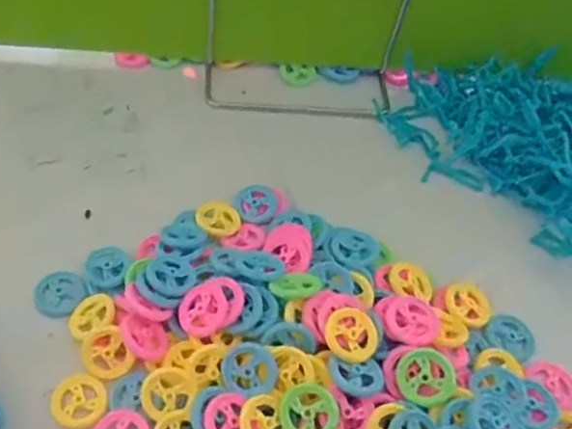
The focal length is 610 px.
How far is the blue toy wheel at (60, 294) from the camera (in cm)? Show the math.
Edges: (33, 293), (88, 293)
Actual size ≈ 3.3 cm
Apparent size = 88 - 33 = 55 px
Depth = focal length * actual size / apparent size = 610 * 3.3 / 55 = 36.6 cm
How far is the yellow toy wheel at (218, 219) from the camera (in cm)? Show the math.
Edges: (195, 219), (241, 219)
Actual size ≈ 3.0 cm
Apparent size = 241 - 195 = 46 px
Depth = focal length * actual size / apparent size = 610 * 3.0 / 46 = 39.8 cm
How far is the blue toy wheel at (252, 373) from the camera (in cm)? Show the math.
Edges: (220, 369), (277, 369)
Actual size ≈ 3.1 cm
Apparent size = 277 - 220 = 57 px
Depth = focal length * actual size / apparent size = 610 * 3.1 / 57 = 33.2 cm
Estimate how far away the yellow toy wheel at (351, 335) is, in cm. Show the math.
Edges: (351, 307), (351, 363)
Actual size ≈ 3.1 cm
Apparent size = 363 - 307 = 56 px
Depth = focal length * actual size / apparent size = 610 * 3.1 / 56 = 33.8 cm
